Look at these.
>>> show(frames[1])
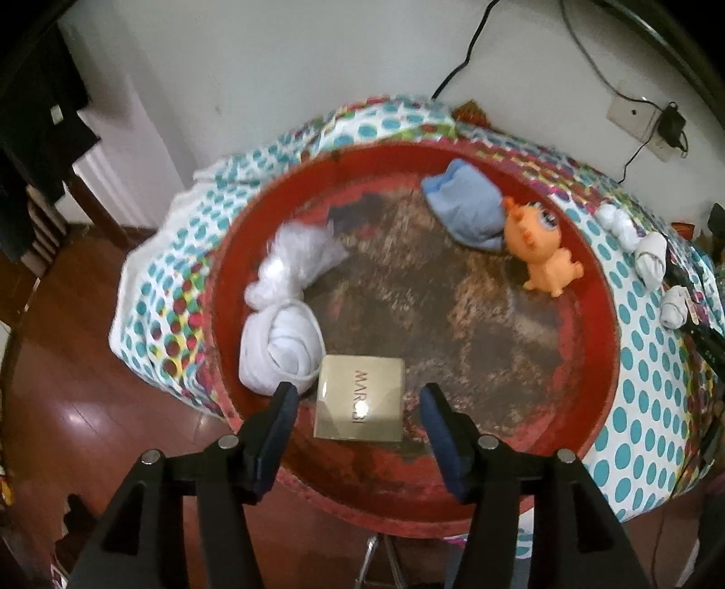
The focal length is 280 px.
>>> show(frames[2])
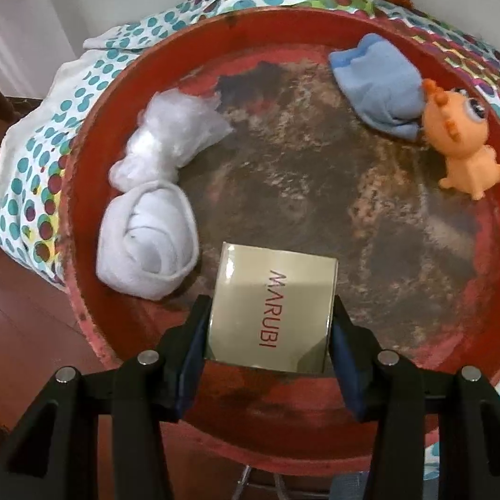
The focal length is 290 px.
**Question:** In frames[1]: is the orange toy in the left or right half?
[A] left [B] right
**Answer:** B

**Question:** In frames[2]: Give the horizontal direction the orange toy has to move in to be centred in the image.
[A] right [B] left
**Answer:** B

